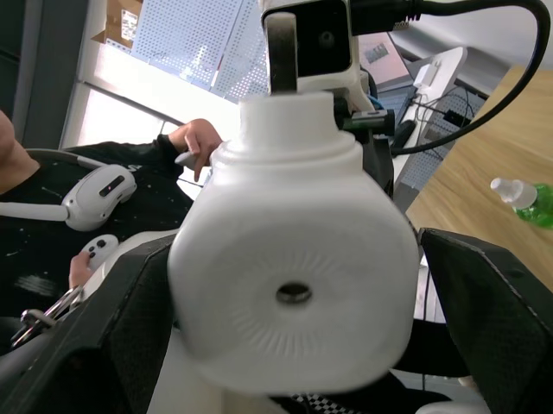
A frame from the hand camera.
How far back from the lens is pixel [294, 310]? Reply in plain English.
It's 8.2 centimeters away.
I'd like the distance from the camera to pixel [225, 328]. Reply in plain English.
Around 8.1 centimeters.
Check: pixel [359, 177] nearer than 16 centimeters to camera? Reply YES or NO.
YES.
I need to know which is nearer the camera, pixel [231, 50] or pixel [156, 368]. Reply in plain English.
Pixel [156, 368] is nearer the lens.
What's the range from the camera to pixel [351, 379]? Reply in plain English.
I'd estimate 8.7 centimeters.
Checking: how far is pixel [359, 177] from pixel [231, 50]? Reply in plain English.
I get 164.4 centimeters.
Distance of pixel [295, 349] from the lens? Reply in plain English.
8.6 centimeters, roughly.
